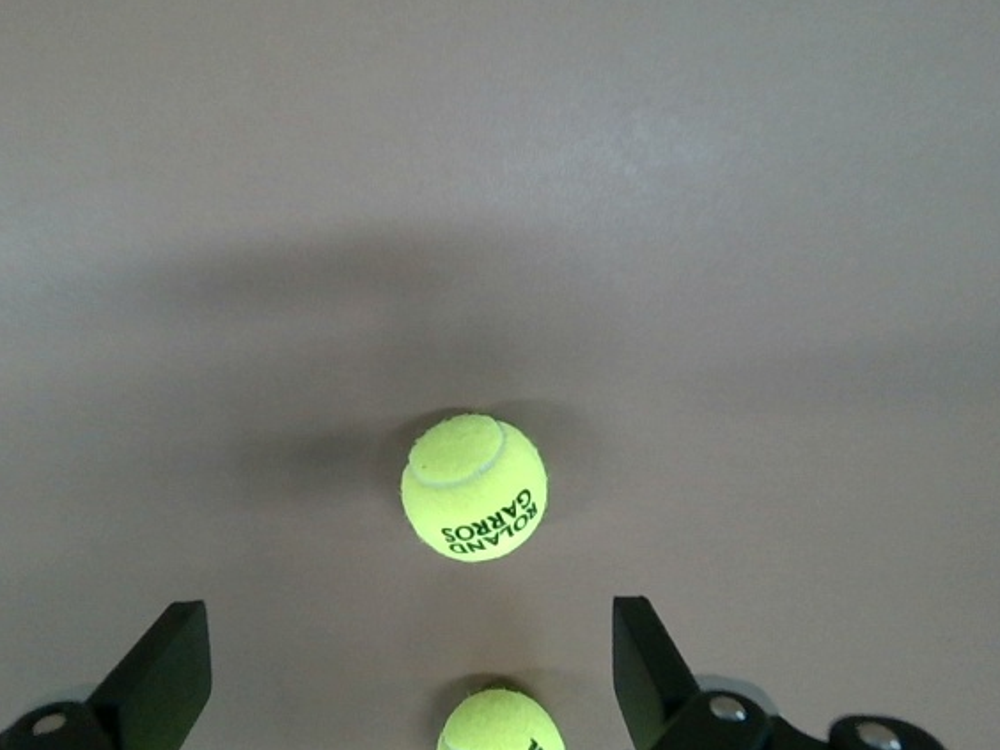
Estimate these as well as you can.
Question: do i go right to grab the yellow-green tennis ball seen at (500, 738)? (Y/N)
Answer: Y

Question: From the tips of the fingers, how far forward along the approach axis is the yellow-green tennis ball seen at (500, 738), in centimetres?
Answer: The yellow-green tennis ball seen at (500, 738): 15.9 centimetres.

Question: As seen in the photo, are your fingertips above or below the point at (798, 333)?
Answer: In the photo, the fingertips are below the point at (798, 333).

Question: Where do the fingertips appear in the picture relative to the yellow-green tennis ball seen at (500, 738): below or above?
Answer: The fingertips appear above the yellow-green tennis ball seen at (500, 738) in the picture.

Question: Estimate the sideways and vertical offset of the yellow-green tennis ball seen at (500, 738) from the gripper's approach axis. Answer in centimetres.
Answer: Move the gripper 3.4 centimetres to the right and 14.7 centimetres down.

